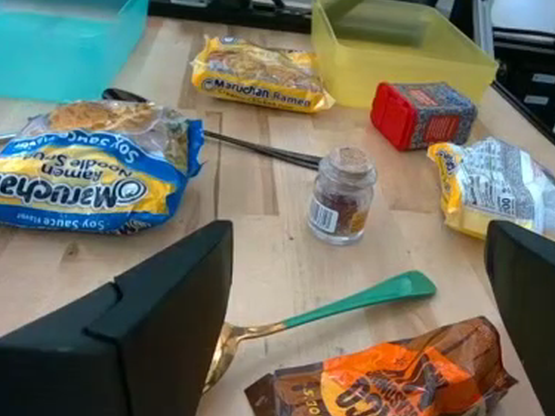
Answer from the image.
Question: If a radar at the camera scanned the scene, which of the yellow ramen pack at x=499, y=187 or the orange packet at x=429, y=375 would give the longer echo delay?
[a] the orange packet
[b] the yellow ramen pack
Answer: b

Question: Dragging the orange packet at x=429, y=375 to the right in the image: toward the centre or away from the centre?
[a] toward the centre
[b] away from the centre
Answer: b

